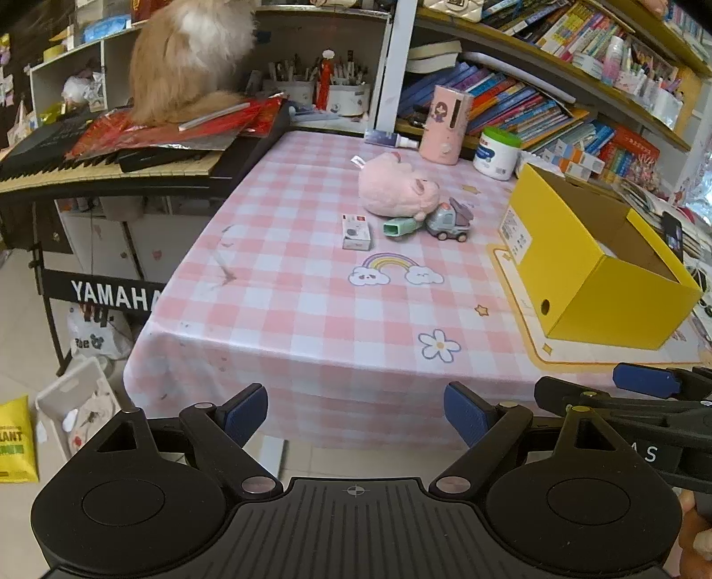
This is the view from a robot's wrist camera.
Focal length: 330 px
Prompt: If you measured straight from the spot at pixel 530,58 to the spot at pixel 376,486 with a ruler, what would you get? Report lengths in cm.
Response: 91.2

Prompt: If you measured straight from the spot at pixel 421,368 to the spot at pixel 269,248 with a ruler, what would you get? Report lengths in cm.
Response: 20.5

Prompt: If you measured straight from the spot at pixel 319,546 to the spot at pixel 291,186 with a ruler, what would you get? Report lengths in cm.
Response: 48.0

